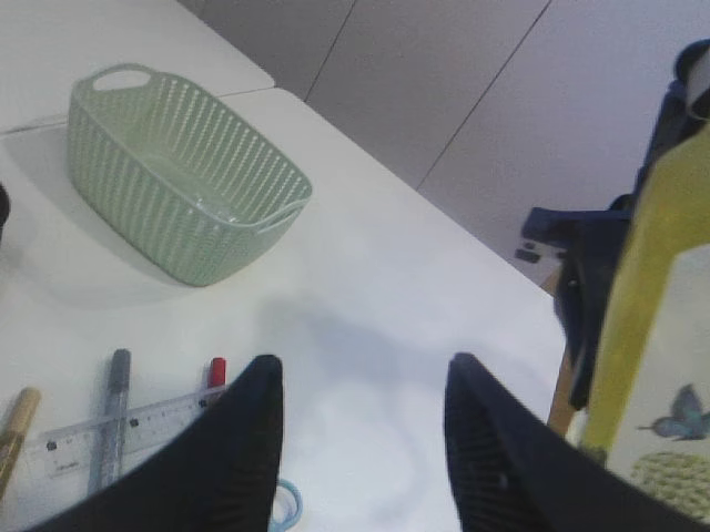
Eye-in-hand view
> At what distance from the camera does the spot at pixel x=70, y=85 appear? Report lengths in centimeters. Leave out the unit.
62.1
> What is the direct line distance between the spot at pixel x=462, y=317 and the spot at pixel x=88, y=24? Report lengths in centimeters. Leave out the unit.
62.5
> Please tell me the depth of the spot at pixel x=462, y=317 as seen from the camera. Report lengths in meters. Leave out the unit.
0.672
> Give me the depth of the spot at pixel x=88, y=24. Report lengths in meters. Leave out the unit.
0.737
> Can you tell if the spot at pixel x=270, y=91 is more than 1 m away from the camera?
Nope.
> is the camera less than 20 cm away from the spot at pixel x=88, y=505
Yep.
